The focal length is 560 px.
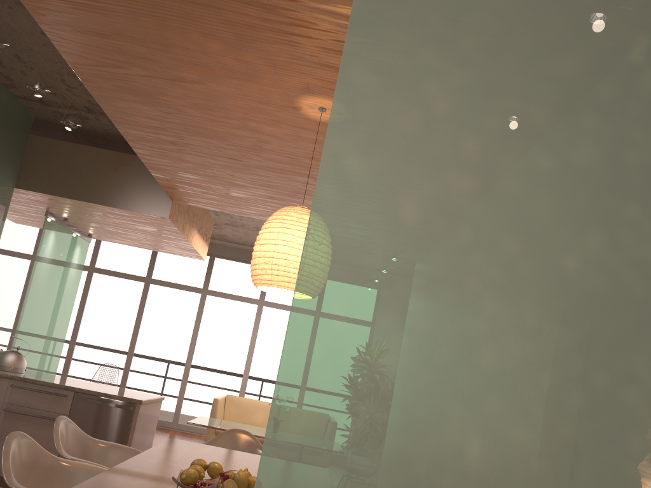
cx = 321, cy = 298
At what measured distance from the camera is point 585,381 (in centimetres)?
19

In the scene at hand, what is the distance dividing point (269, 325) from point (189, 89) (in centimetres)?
698

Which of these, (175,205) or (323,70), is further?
(175,205)

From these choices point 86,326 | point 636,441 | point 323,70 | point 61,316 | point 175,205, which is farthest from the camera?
point 86,326

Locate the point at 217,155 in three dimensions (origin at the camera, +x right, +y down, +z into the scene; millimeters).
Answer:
(-756, -1039, 4072)

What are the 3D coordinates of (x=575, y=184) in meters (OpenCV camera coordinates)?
(0.09, -0.04, 0.20)

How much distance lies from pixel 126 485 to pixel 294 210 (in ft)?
4.86

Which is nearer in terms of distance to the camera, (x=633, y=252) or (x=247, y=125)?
(x=633, y=252)

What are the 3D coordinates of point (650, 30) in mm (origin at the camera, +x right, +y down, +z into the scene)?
(120, -98, 205)

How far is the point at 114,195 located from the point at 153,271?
4.47 metres

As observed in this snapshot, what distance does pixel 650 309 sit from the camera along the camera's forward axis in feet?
0.63

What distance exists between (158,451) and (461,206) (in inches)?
123

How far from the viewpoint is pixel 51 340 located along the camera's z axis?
7135mm

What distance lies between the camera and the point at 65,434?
325cm

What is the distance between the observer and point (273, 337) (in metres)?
9.88

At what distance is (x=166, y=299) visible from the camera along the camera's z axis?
9904mm

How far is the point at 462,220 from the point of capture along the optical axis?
0.63 ft

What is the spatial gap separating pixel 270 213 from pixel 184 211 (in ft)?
4.31

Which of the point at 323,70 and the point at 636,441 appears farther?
the point at 323,70

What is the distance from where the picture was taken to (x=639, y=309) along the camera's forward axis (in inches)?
7.5

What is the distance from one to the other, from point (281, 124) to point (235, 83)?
451mm

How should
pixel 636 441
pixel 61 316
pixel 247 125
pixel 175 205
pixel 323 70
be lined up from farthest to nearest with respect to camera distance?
pixel 61 316 → pixel 175 205 → pixel 247 125 → pixel 323 70 → pixel 636 441

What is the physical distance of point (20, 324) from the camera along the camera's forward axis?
20.6ft
